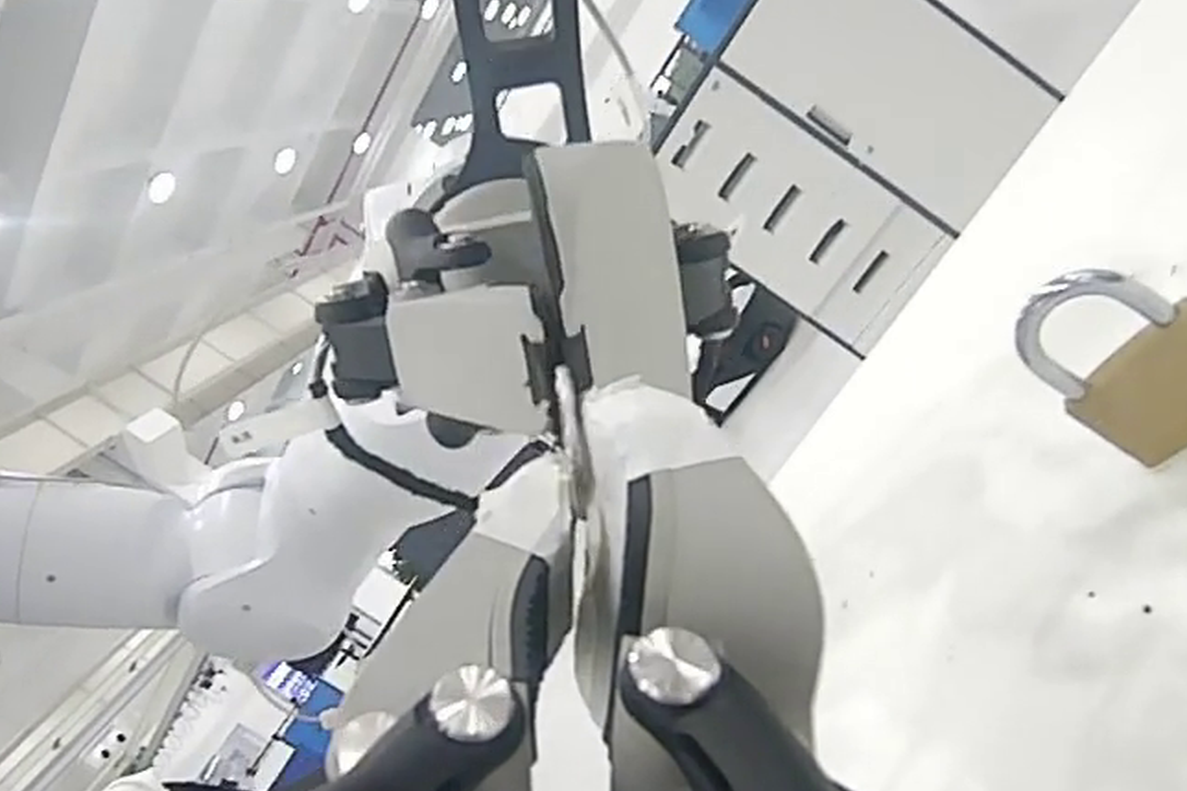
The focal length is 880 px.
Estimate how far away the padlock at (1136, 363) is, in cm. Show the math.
True span ≈ 4.3 cm
Opposite edges: (1092, 430), (1179, 300)
Span in the image = sqrt((1179 - 1092)^2 + (430 - 300)^2) = 156 px
Distance from the camera = focal length * true span / span in the image = 880 * 4.3 / 156 = 24.3 cm
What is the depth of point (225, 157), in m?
5.860
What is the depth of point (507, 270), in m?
0.204
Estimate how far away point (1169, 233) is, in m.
0.329
